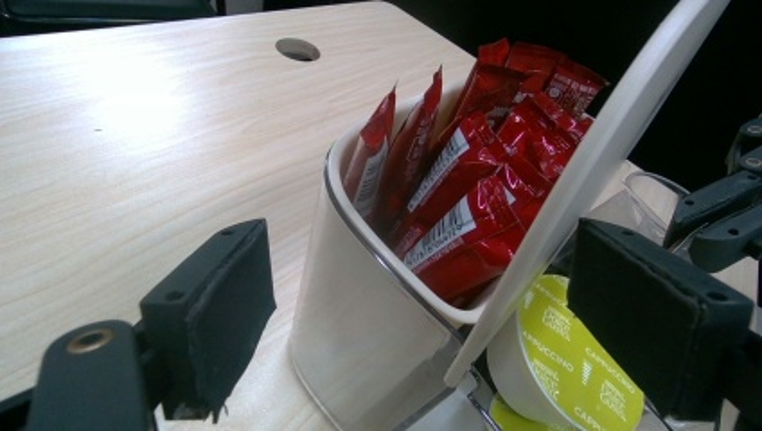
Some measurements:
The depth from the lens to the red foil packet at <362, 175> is 0.11 m.
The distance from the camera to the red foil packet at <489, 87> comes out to 0.16 m.
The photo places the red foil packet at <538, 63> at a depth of 0.18 m.
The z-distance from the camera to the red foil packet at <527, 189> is 0.12 m.
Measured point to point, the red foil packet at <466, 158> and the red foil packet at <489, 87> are 0.05 m apart.
